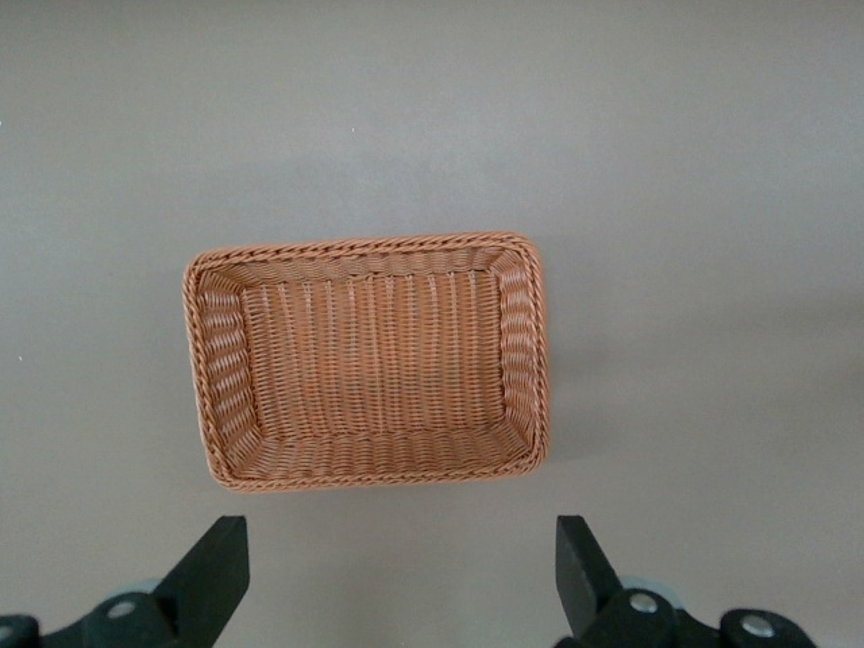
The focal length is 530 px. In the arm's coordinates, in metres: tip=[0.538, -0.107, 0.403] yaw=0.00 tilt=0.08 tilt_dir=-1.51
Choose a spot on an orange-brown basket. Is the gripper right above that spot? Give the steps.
Orange-brown basket: at (358, 361)
Where the gripper would land: (424, 326)
Gap right in the image: about -0.072 m
Gap up in the image: about -0.037 m
Image right, in the arm's axes = (cos(yaw), sin(yaw)) = (cos(0.00), sin(0.00)) = (1.000, 0.000)
Image up, in the arm's axes = (-sin(yaw), cos(yaw)) = (0.000, 1.000)
Move = gap right * image right + gap up * image up = -0.072 * (1.000, 0.000) + (-0.037) * (0.000, 1.000) = (-0.072, -0.037) m
Goal = tip + move = (0.538, -0.107) + (-0.072, -0.037) = (0.466, -0.144) m
Length of the move = sqrt((-0.072)^2 + (-0.037)^2) = 0.081 m
Lined up (within 0.02 m)? 0.081 >= 0.02, so no
